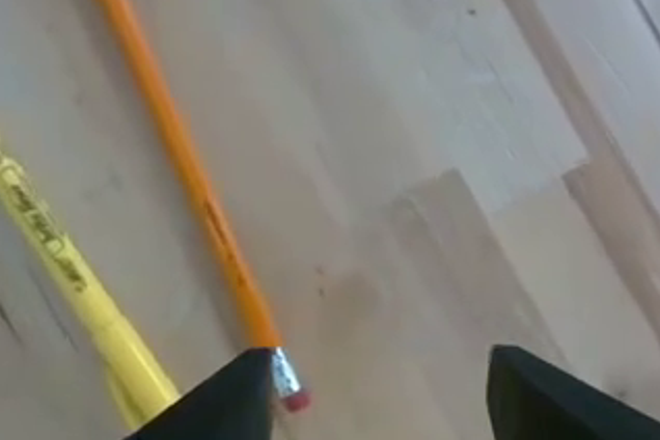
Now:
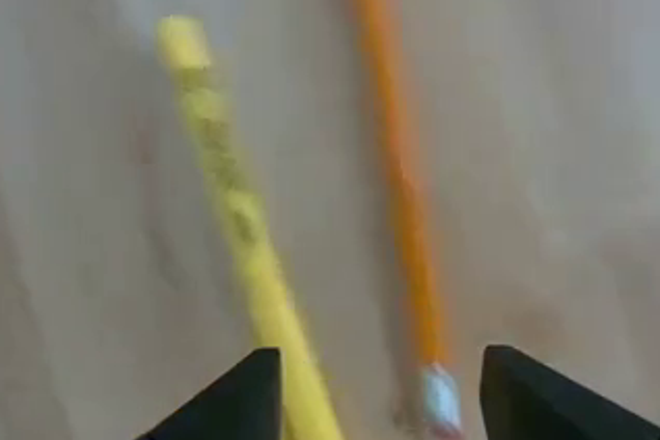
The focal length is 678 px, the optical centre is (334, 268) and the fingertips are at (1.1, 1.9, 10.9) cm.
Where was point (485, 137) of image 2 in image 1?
[265, 150]
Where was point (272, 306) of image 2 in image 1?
[115, 336]
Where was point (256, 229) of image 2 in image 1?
[83, 272]
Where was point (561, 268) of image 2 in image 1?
[358, 239]
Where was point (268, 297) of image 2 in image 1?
[110, 330]
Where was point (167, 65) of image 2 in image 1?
out of view
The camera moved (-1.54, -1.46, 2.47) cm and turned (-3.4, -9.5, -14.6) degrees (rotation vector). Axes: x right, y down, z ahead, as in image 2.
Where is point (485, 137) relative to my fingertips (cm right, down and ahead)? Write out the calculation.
Same point in image 1: (265, 150)
Lens distortion: small
With the camera's turn undone = (265, 150) rotated by (3.4, 9.5, 14.6) degrees = (414, 109)
Disparity in x = 414 - 485 = -71 px
Pixels from centre = 414 - 334 = 80 px
Depth = (focal length × move right - pixels from centre × move ahead) / disparity = (678 × (-1.54) - 80 × 2.47) / (-71) = (-1044.12 - 197.6) / (-71) = -1241.72 / (-71) = 17.5 cm
Right of the camera = (x - centre x) × depth / focal length = (485 - 334) × 17.5 / 678 = 3.9 cm
Down from the camera = (y - centre y) × depth / focal length = (137 - 268) × 17.5 / 678 = -3.4 cm
Offset = (right, down, depth) - fingertips = (3.9, -3.4, 17.5) - (1.1, 1.9, 10.9) = (2.8, -5.3, 6.6) cm
Between the fingers? no
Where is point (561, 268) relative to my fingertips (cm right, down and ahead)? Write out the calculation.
Same point in image 1: (358, 239)
Lens distortion: small
With the camera's turn undone = (358, 239) rotated by (3.4, 9.5, 14.6) degrees = (483, 220)
Disparity in x = 483 - 561 = -78 px
Pixels from centre = 483 - 334 = 149 px
Depth = (focal length × move right - pixels from centre × move ahead) / disparity = (678 × (-1.54) - 149 × 2.47) / (-78) = (-1044.12 - 368.03) / (-78) = -1412.15 / (-78) = 18.1 cm
Right of the camera = (x - centre x) × depth / focal length = (561 - 334) × 18.1 / 678 = 6.1 cm
Down from the camera = (y - centre y) × depth / focal length = (268 - 268) × 18.1 / 678 = 0.0 cm
Offset = (right, down, depth) - fingertips = (6.1, 0.0, 18.1) - (1.1, 1.9, 10.9) = (5.0, -1.9, 7.2) cm
Between the fingers? no
